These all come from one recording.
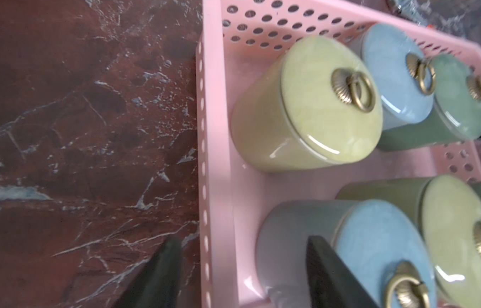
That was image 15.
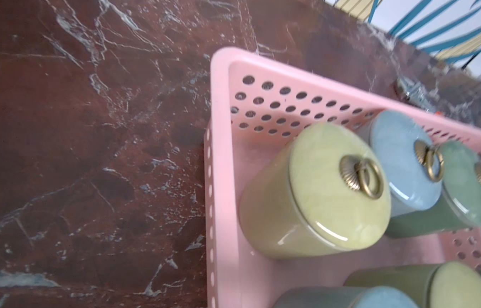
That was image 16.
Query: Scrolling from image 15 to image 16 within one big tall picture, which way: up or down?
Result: up
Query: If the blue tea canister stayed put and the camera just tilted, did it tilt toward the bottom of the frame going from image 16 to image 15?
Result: yes
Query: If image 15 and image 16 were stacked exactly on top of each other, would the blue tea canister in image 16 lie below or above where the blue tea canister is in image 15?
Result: below
